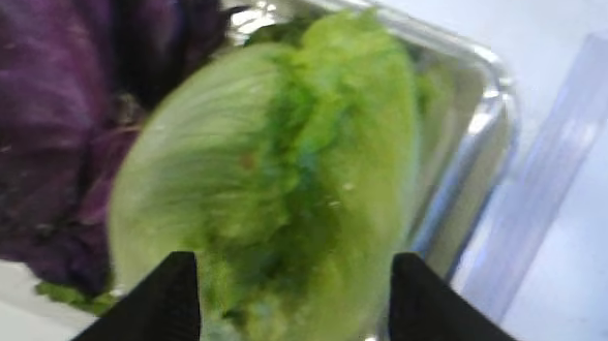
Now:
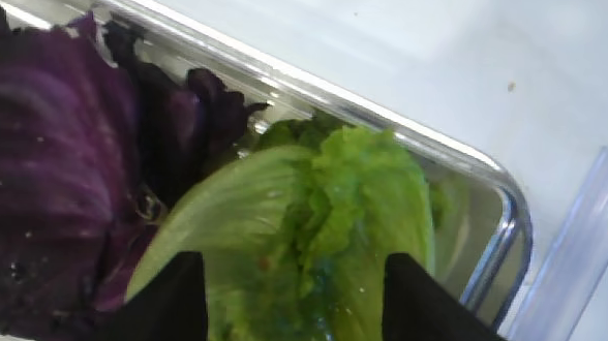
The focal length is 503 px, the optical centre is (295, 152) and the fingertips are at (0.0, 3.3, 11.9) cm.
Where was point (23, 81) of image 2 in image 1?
out of view
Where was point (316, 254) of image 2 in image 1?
[300, 150]
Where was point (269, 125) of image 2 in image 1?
[248, 36]
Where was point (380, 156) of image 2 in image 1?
[363, 41]
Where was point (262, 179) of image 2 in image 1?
[243, 75]
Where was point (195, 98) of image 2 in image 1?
out of view
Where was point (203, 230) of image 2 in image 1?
[184, 131]
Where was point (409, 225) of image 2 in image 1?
[394, 112]
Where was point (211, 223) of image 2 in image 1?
[192, 124]
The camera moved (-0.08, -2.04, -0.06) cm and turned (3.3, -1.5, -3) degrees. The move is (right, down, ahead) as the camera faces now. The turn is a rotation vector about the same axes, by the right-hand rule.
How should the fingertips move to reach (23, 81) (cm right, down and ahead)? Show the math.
In image 1: out of view, so can't triangulate
Depth ≈ 13.7 cm
Right of the camera = (x − centre x) × depth ÷ focal length = (23 − 295) × 13.7 ÷ 503 = -7.4 cm
Down from the camera = (y − centre y) × depth ÷ focal length = (81 − 152) × 13.7 ÷ 503 = -1.9 cm
Offset = (right, down, depth) − fingertips = (-7.4, -1.9, 13.7) − (0.0, 3.3, 11.9) = (-7.4, -5.2, 1.8) cm
Between the fingers? no
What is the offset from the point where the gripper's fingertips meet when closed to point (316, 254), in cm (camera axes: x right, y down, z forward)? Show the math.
In image 1: (300, 150)
Lens distortion: small
With the camera's turn undone = (300, 150) rotated by (-3.3, 1.5, 3) degrees = (313, 180)
Shift in y = 180 − 254 = -74 px
Pixels from centre = 180 − 152 = 28 px
Depth = (focal length × move down − pixels from centre × move ahead) ÷ shift = (503 × (-2.04) − 28 × (-0.06)) ÷ (-74) = (-1026.12 − (-1.68)) ÷ (-74) = -1024.44 ÷ (-74) = 13.8 cm
Right of the camera = (x − centre x) × depth ÷ focal length = (316 − 295) × 13.8 ÷ 503 = 0.6 cm
Down from the camera = (y − centre y) × depth ÷ focal length = (254 − 152) × 13.8 ÷ 503 = 2.8 cm
Offset = (right, down, depth) − fingertips = (0.6, 2.8, 13.8) − (0.0, 3.3, 11.9) = (0.6, -0.5, 1.9) cm
Between the fingers? no
